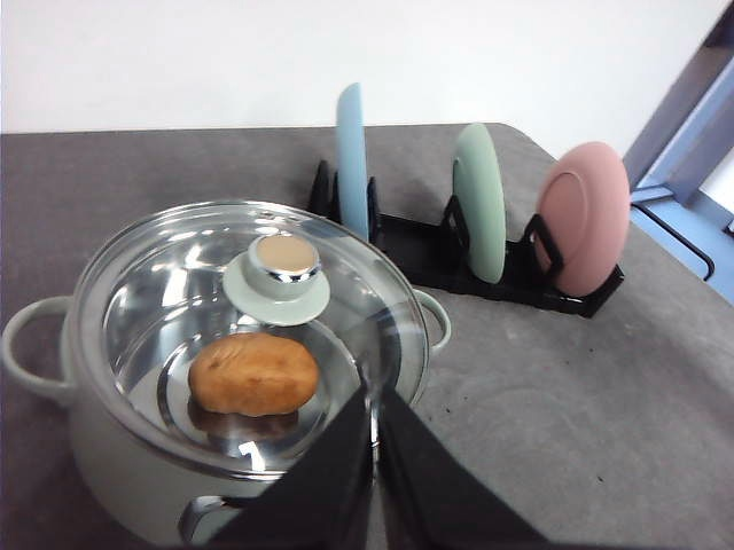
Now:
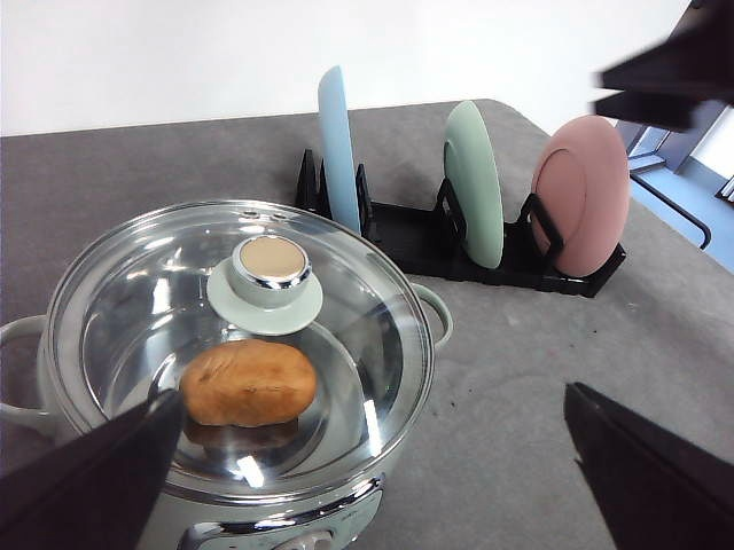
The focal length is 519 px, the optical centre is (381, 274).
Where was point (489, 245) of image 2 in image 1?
[490, 260]
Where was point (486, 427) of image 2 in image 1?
[479, 435]
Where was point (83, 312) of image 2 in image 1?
[106, 295]
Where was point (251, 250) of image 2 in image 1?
[266, 245]
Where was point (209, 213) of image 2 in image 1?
[228, 212]
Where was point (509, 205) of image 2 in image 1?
[514, 225]
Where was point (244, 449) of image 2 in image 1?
[246, 438]
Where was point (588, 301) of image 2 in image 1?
[586, 321]
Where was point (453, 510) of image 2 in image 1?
hidden
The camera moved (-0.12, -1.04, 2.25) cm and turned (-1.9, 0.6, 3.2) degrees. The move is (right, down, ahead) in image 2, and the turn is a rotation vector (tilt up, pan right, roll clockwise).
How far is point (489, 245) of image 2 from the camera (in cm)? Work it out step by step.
In image 1: (490, 260)
Lens distortion: small
Corrected for the turn = (490, 260) rotated by (1.9, -0.6, -3.2) degrees = (483, 237)
Disparity in y = 237 - 245 = -8 px, too small to triangulate
Estimated depth ≈ 59.1 cm
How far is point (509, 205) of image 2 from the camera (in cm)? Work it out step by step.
In image 1: (514, 225)
Lens distortion: small
Corrected for the turn = (514, 225) rotated by (1.9, -0.6, -3.2) degrees = (505, 201)
Disparity in x = 505 - 509 = -4 px, too small to triangulate
Estimated depth ≈ 82.7 cm
